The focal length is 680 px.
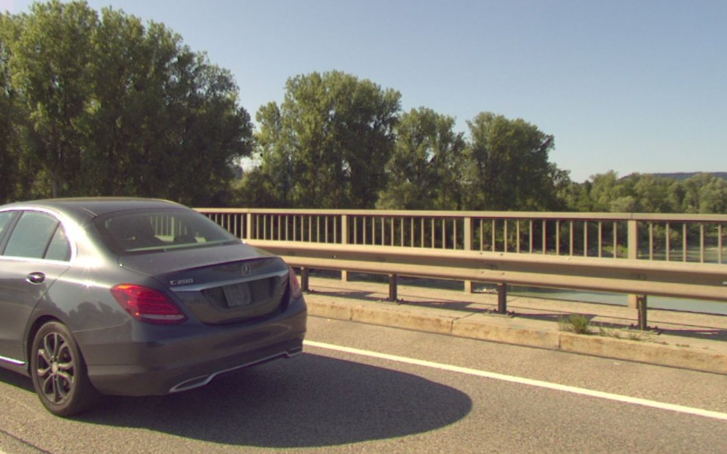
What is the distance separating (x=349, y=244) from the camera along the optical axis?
7904 millimetres

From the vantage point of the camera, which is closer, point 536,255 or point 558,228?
point 536,255

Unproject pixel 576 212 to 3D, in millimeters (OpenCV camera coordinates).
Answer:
(2351, -168, 8041)

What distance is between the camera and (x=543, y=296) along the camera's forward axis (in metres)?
8.29

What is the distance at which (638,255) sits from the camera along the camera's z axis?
6397 millimetres

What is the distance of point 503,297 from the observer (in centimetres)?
831

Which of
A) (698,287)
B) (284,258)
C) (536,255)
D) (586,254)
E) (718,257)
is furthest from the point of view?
(586,254)

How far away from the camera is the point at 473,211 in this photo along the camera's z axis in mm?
8716

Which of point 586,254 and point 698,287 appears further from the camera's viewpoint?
point 586,254

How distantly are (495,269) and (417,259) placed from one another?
0.86m

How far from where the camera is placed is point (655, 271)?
20.7 ft

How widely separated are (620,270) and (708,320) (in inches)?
48.1

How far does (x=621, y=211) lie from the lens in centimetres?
777

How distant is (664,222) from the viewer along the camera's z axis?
7.56 metres

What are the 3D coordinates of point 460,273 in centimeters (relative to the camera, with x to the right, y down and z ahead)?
(97, 45, 725)

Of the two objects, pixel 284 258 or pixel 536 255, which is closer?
pixel 284 258

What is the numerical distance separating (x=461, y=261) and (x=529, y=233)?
4.56ft

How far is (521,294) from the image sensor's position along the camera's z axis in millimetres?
8457

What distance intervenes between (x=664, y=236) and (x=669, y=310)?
0.74 meters

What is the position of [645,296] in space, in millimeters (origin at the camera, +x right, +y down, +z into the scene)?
(2520, 592, 6624)

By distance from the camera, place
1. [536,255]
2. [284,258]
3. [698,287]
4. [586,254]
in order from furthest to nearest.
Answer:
[586,254], [536,255], [698,287], [284,258]

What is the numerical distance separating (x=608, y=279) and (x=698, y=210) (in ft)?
5.27

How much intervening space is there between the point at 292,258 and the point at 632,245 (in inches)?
184
